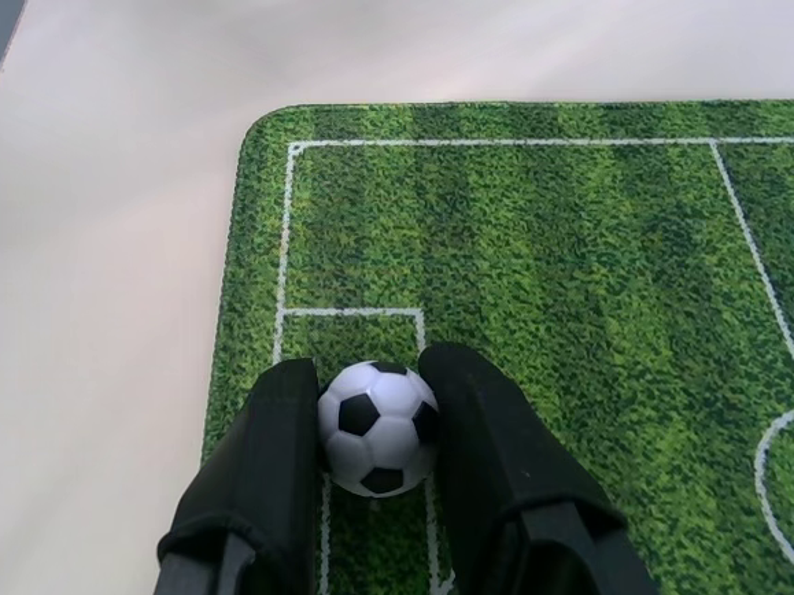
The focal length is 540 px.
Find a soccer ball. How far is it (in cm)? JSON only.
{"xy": [381, 429], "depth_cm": 7.8}
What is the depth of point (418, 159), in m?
0.133
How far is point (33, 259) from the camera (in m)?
0.126
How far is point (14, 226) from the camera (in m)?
0.130
